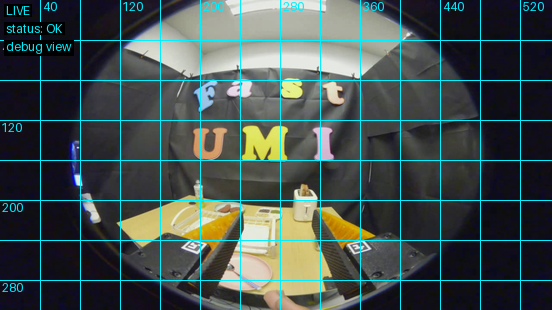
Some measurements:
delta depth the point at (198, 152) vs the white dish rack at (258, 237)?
20in more distance.
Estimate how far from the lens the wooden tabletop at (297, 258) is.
Close to 14in.
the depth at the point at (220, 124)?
Its depth is about 41in.
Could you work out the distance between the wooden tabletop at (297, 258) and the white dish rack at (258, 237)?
9in
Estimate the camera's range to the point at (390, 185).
The camera is 28in from the point at (390, 185).
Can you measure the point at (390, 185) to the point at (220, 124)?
My estimate is 55in.
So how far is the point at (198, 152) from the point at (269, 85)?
That's roughly 36in.
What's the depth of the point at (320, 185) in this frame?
Somewhere near 41in.
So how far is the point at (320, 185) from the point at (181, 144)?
Around 49in.
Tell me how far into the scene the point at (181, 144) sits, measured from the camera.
39in or so.
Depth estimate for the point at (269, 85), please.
Close to 42in.
